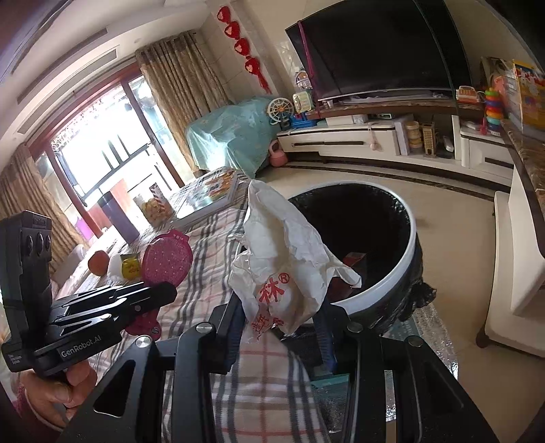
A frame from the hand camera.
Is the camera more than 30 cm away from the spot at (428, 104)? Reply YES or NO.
YES
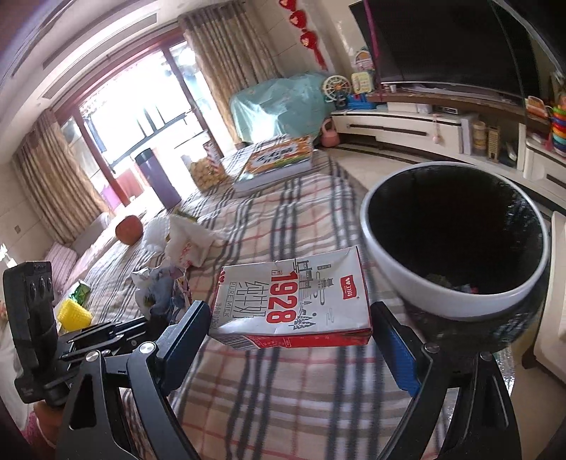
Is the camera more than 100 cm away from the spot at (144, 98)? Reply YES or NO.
YES
